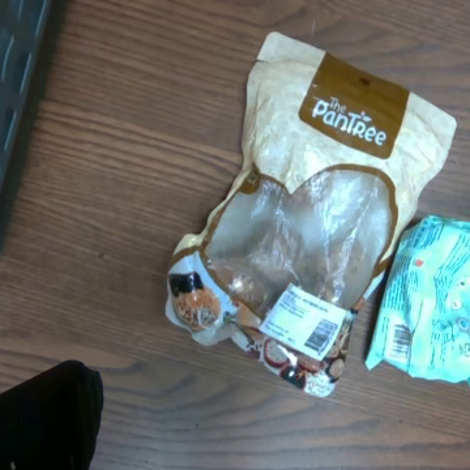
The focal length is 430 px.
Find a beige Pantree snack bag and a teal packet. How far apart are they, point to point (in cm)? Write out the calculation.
Beige Pantree snack bag: at (274, 274), depth ≈ 27.6 cm
Teal packet: at (454, 252), depth ≈ 28.6 cm
Gap in the image plane ≈ 12.2 cm
Depth gap = 28.6 - 27.6 = 1.0 cm
Total distance = √(gap in the image plane² + depth gap²) = √(12.2² + 1.0²) = 12.2 cm
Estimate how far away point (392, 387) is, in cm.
31.6
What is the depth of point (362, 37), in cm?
31.9
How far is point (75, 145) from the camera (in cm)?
29.9
